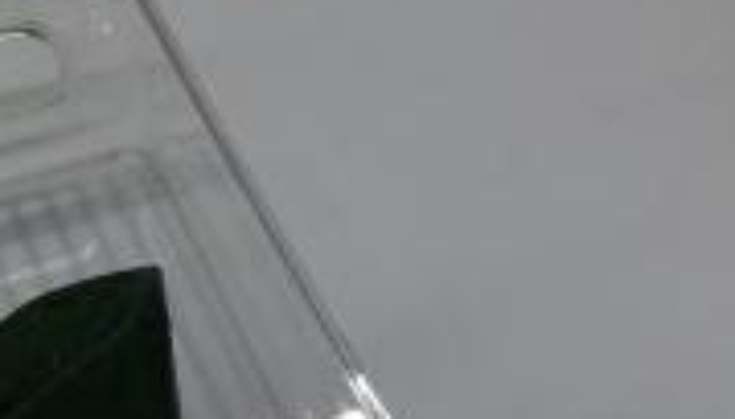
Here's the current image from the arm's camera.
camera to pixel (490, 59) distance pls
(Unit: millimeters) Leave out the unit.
376
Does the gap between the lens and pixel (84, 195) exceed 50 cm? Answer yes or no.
no
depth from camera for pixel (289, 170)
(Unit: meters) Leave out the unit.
0.326
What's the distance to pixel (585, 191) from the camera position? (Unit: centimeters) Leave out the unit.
33.5
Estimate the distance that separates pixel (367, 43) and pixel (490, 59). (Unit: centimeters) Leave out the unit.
5.1
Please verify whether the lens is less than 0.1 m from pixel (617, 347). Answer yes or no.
no
